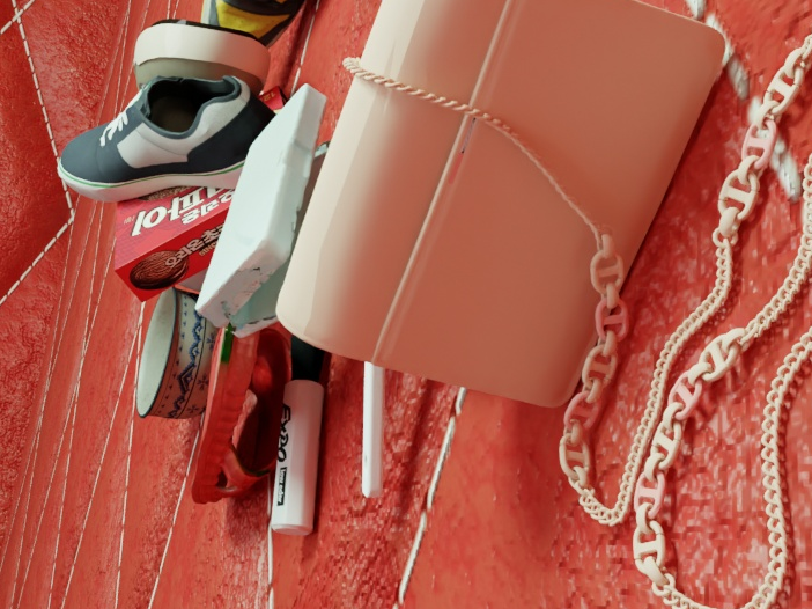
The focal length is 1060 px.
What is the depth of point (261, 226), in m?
0.594
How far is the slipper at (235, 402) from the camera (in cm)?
70.1
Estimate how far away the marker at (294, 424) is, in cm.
64.3
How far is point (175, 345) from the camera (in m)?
0.875
